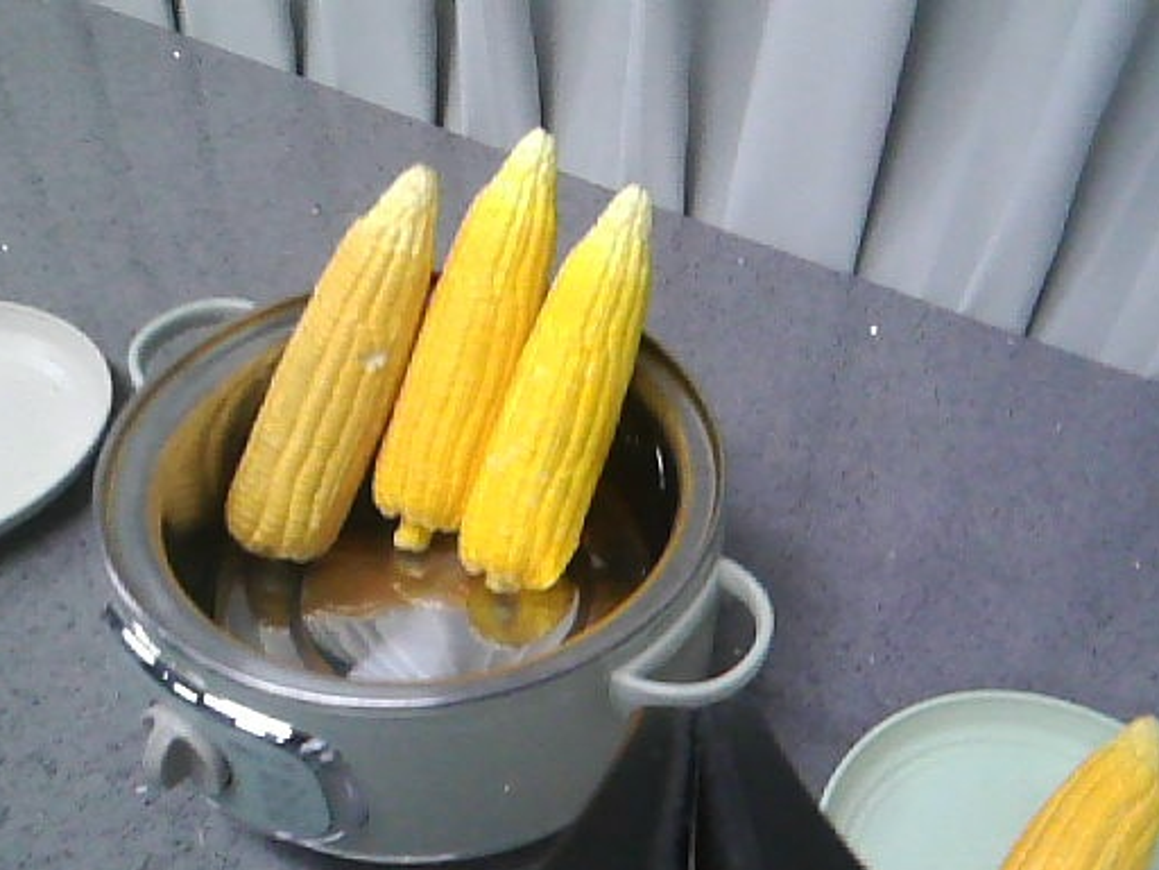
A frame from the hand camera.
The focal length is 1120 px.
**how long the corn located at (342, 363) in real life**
roughly 17.6 centimetres

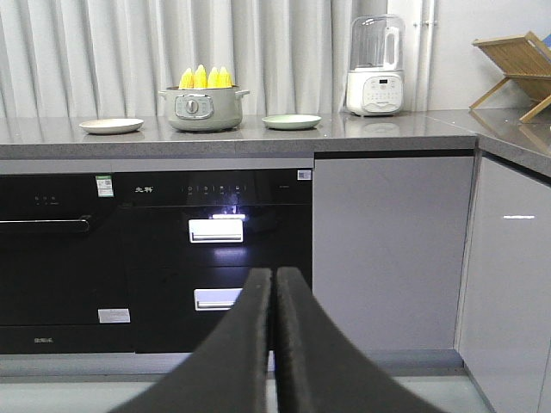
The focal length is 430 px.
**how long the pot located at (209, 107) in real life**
roughly 23.6 centimetres

